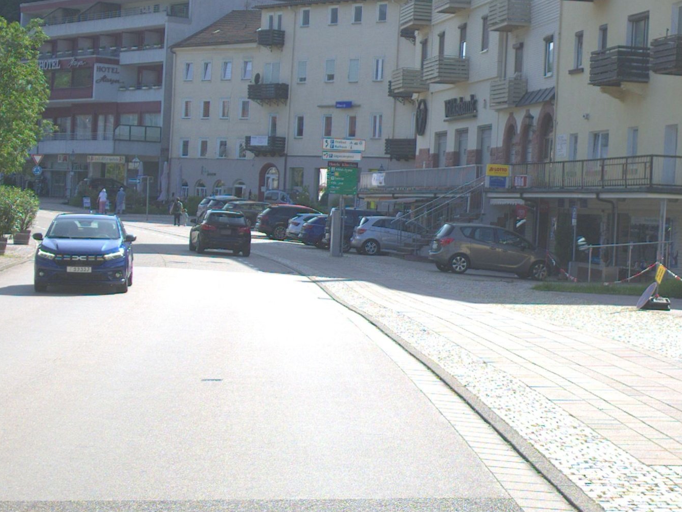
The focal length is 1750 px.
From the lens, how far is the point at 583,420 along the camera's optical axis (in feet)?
45.0

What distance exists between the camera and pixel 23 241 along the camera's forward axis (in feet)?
165

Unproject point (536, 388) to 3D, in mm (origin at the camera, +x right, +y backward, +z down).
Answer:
(1814, -16196, 1221)

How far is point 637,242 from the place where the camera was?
57.9m

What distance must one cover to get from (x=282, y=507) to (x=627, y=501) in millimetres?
1912

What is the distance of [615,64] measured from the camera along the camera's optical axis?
5709cm

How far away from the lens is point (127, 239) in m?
34.1

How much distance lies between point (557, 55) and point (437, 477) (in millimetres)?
59016

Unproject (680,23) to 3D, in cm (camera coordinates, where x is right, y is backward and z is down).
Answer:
(1056, -5421, -717)

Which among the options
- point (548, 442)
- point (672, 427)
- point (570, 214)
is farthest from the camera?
point (570, 214)

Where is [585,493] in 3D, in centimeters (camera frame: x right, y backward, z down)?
(140, -1000, 135)

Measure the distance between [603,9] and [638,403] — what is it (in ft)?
159

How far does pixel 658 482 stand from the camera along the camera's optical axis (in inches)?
416

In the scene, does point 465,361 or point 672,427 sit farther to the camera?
point 465,361

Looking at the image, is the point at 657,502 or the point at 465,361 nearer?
the point at 657,502

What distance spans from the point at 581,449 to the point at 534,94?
2316 inches

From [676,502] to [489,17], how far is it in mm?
69056

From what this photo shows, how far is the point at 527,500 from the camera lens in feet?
32.0

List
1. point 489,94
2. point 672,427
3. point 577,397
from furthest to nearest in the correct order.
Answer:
point 489,94 > point 577,397 > point 672,427

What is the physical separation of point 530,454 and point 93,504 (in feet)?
11.1

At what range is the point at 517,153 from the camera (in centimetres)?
7226

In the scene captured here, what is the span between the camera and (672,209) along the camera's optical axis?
54.2 m
